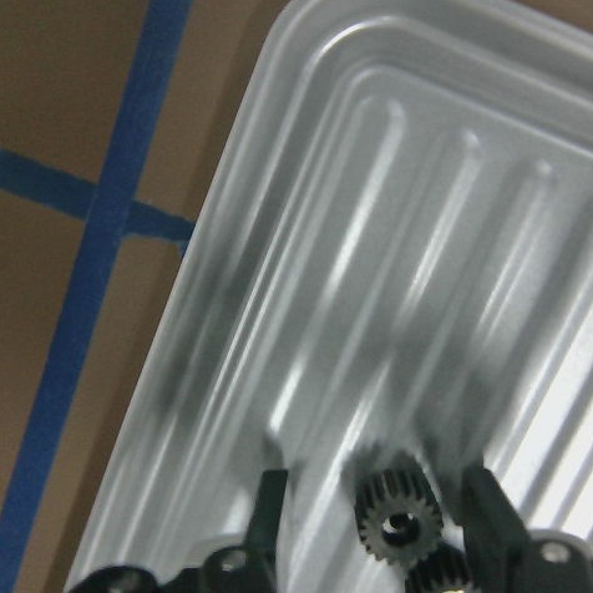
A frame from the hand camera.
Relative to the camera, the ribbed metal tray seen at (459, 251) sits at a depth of 0.145 m.
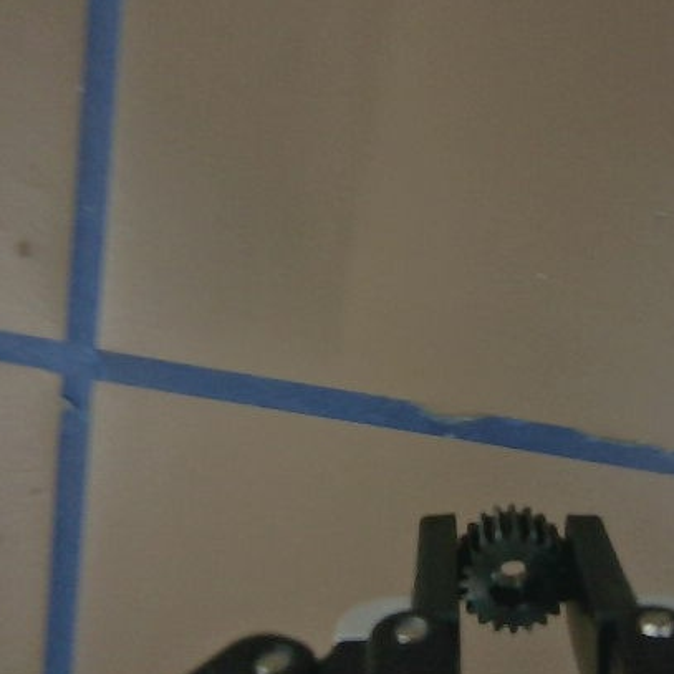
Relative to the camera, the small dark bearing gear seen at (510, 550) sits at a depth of 0.143 m.
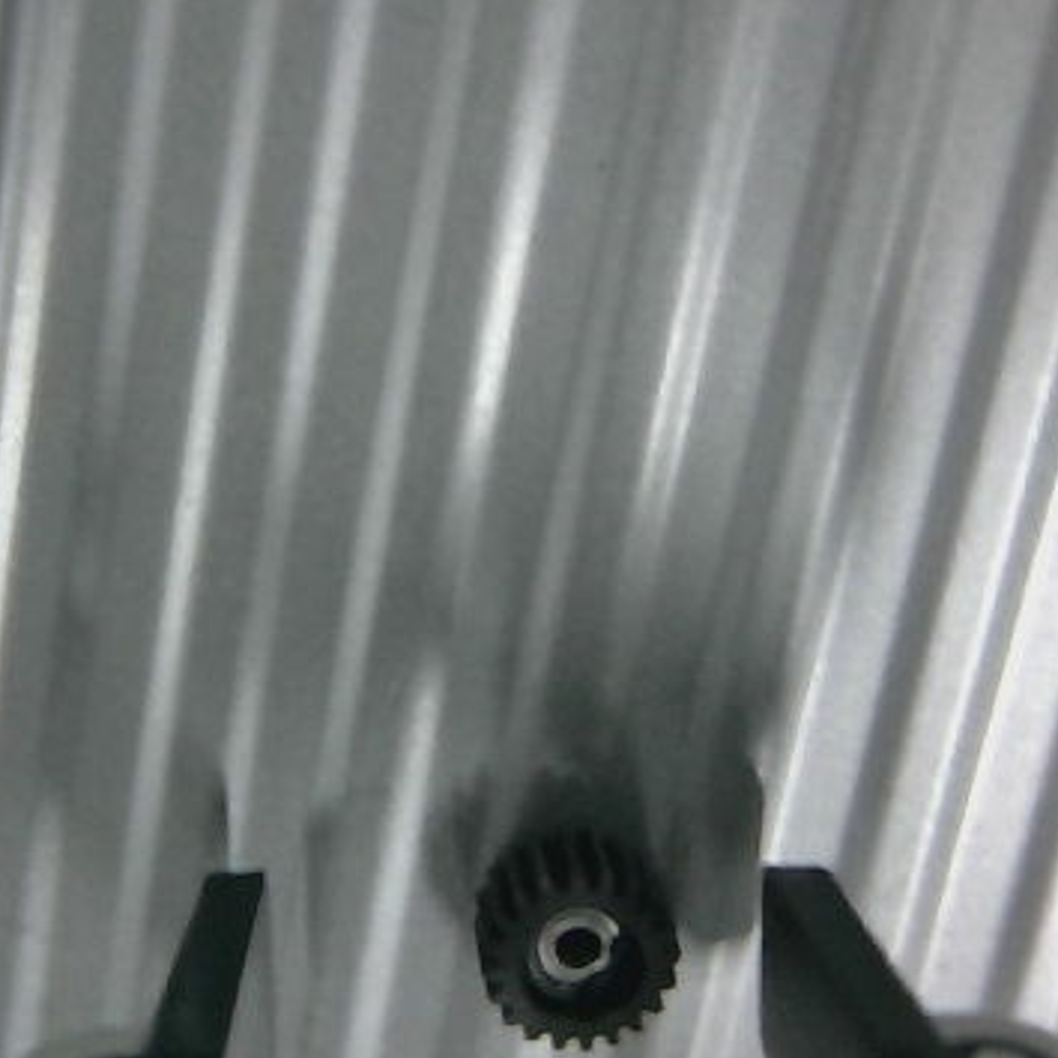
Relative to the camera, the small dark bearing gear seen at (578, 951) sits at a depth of 0.152 m.
